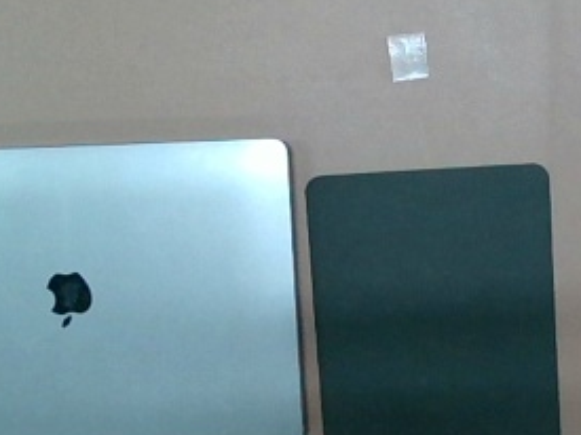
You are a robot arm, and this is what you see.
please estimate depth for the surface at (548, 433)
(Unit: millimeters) ~534 mm.
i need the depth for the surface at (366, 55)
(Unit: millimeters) ~537 mm.
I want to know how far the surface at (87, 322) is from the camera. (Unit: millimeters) ~583 mm.
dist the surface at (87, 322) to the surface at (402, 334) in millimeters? ~213 mm.
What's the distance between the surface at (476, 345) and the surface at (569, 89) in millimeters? ~180 mm.
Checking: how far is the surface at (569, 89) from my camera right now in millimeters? ~511 mm.
